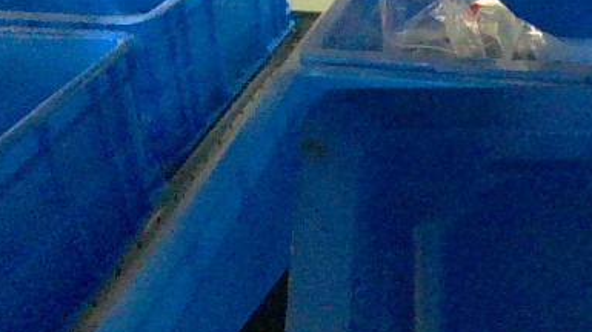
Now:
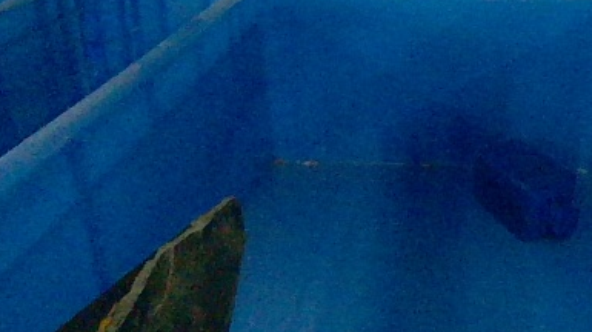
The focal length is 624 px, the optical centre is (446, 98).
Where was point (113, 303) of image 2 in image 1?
on the gripper
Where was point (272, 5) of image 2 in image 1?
[320, 94]
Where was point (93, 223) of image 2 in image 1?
out of view
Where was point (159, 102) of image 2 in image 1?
[202, 259]
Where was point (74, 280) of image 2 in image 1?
out of view
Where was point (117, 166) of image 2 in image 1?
out of view
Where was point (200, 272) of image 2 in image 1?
on the gripper
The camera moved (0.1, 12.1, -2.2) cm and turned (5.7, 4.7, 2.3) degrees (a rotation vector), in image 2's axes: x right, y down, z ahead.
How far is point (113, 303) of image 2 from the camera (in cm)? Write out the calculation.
In image 1: it moves with the camera, so can't triangulate
Depth ≈ 7.5 cm
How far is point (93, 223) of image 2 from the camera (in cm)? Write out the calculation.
In image 1: out of view, so can't triangulate
Depth ≈ 26.5 cm
